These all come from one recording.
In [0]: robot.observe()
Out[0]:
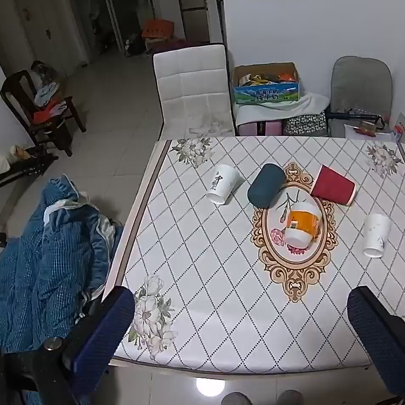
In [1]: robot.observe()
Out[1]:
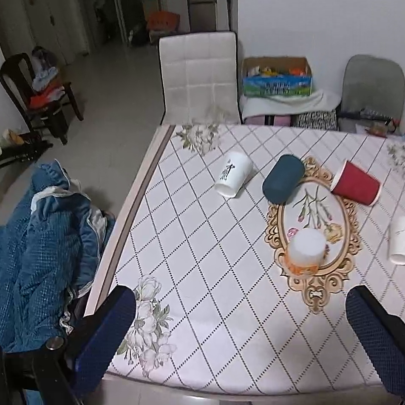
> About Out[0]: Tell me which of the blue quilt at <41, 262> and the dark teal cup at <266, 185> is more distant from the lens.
blue quilt
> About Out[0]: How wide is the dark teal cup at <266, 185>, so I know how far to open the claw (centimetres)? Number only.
7.2
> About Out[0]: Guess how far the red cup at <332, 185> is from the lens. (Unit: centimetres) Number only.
63.7
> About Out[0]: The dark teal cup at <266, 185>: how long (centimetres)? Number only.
12.5
